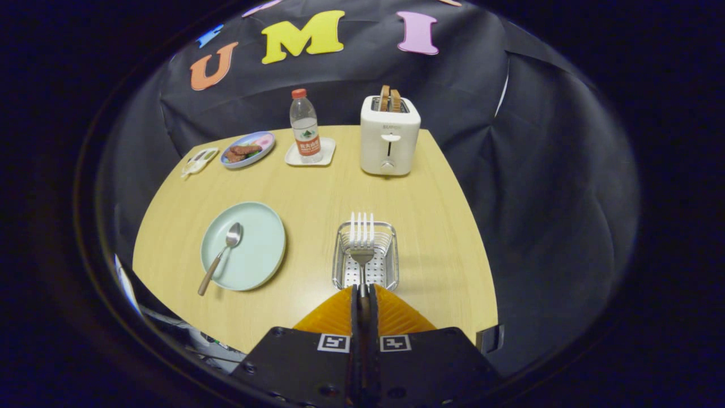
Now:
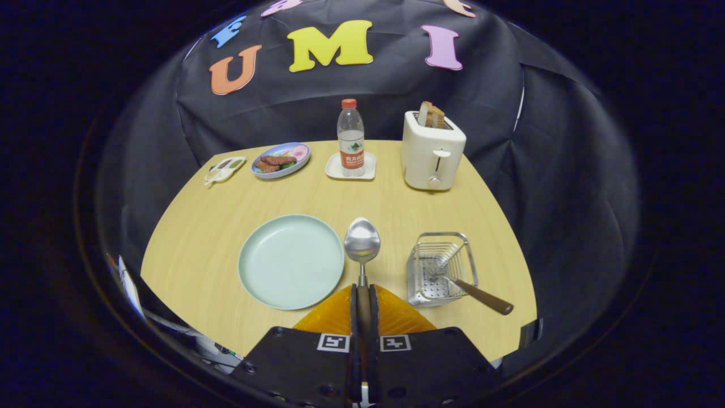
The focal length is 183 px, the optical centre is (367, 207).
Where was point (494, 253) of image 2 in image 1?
[450, 245]
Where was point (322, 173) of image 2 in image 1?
[282, 161]
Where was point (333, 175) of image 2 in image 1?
[291, 162]
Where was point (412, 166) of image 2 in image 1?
[365, 151]
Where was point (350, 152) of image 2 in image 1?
[303, 139]
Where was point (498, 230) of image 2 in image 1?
[458, 220]
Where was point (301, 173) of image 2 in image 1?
[264, 161]
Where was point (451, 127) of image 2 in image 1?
[408, 110]
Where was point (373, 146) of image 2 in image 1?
[336, 131]
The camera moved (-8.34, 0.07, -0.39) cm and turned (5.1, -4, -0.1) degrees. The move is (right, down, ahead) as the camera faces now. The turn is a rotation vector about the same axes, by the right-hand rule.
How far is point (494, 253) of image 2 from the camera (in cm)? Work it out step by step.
Match in image 1: (450, 245)
Lens distortion: too large to triangulate
Depth ≈ 29.8 cm
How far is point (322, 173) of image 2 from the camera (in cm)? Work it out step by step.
Match in image 1: (282, 161)
Lens distortion: too large to triangulate
Depth ≈ 51.0 cm
